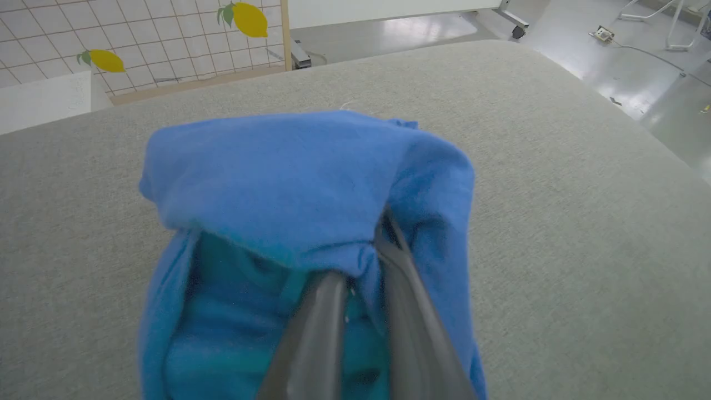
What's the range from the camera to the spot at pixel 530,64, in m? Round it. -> The camera is 0.41 metres from the spot at pixel 530,64.
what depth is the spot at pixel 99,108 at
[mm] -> I'd estimate 548 millimetres.
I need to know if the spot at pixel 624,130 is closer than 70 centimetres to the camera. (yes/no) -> Yes
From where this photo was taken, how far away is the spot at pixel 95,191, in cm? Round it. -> Around 18 centimetres.
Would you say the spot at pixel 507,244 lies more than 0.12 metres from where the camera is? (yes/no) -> Yes
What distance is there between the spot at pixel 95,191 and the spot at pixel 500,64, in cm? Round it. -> 48 centimetres
